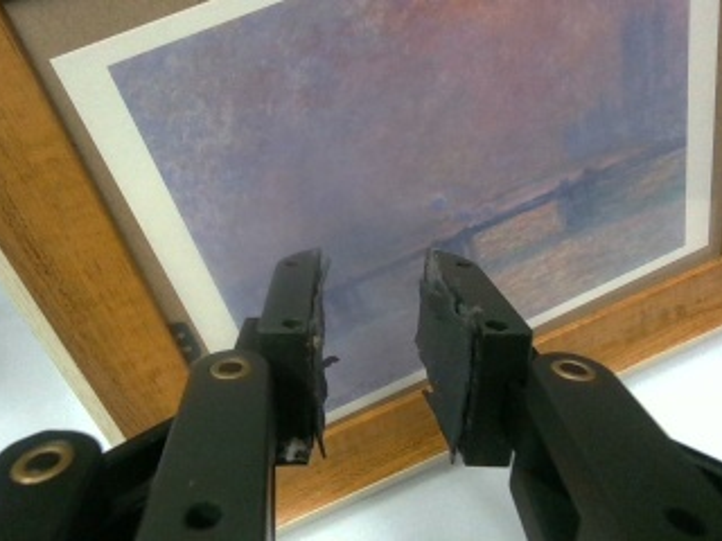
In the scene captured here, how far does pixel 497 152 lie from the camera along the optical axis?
0.470ft

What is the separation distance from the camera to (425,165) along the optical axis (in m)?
0.138

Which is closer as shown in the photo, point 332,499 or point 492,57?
point 492,57

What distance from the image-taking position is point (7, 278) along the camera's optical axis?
0.347ft

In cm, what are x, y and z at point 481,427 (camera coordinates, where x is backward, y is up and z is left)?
(-8.3, -2.6, -2.0)

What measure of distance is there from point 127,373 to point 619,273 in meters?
0.159

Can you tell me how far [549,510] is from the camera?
6.9 cm

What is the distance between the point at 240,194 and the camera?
125 millimetres

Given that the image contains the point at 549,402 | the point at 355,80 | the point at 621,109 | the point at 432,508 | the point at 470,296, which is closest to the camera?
the point at 549,402

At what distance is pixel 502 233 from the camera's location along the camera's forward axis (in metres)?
0.152

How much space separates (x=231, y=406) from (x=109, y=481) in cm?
1.8

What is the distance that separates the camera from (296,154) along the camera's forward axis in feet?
0.413

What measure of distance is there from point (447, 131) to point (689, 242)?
101 mm

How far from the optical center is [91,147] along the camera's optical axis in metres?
0.108

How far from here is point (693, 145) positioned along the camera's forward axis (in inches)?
6.30

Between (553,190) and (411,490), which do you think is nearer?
(553,190)

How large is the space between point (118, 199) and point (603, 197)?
0.464 feet

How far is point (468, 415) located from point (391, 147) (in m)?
0.077

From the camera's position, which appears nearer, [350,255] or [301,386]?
[301,386]

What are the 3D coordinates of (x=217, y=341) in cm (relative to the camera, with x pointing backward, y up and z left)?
(-12.5, -1.8, 3.7)

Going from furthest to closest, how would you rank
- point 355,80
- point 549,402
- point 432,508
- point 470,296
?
point 432,508
point 355,80
point 470,296
point 549,402

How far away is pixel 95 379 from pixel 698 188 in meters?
0.192

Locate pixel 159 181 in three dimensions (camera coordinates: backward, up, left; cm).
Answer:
(-11.6, 2.2, 4.9)
